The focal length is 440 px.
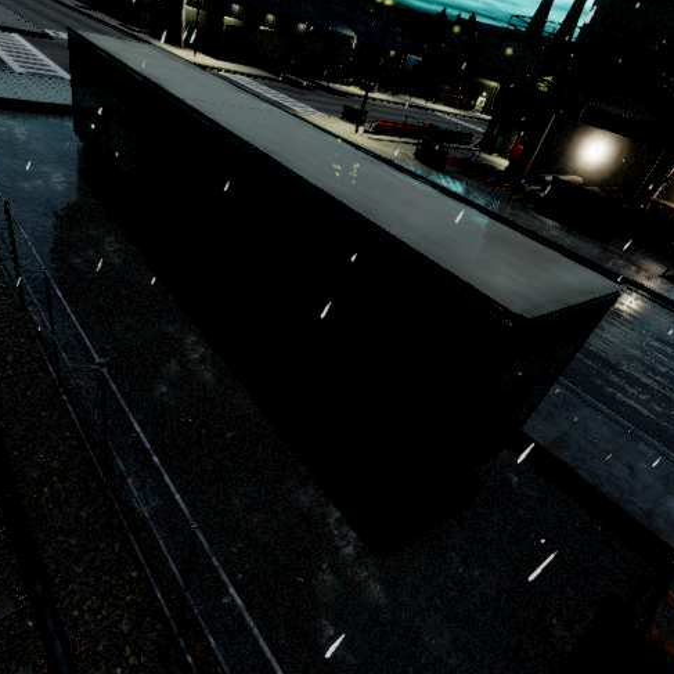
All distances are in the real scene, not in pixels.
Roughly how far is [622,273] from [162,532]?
2107 cm

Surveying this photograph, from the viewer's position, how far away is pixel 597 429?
9.54m

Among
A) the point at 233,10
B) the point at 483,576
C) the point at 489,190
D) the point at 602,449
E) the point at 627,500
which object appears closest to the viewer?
the point at 483,576

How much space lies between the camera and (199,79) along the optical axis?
10899 millimetres

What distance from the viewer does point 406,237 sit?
522 centimetres

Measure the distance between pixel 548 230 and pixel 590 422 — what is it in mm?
15943

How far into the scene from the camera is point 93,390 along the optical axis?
707 cm

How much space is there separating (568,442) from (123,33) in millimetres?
58876

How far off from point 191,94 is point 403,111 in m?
52.1

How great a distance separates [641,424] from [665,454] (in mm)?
1410

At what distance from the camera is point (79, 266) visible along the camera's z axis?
9.91 meters

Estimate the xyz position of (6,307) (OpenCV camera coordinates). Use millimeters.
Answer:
(-5972, -523, 7676)

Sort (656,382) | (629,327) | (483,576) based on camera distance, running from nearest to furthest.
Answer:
(483,576), (656,382), (629,327)

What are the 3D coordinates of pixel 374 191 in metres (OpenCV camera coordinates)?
(0.52, -2.09, 6.50)

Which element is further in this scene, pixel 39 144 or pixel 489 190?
pixel 489 190

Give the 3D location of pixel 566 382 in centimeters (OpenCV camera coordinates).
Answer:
(541, 110, 1079)

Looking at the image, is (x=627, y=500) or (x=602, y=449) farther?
(x=602, y=449)

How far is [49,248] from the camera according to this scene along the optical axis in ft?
32.5

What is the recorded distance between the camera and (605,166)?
29.3 meters

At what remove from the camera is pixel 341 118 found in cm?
3535

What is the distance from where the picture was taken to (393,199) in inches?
252

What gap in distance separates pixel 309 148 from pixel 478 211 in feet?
9.91

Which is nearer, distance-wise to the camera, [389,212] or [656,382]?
[389,212]
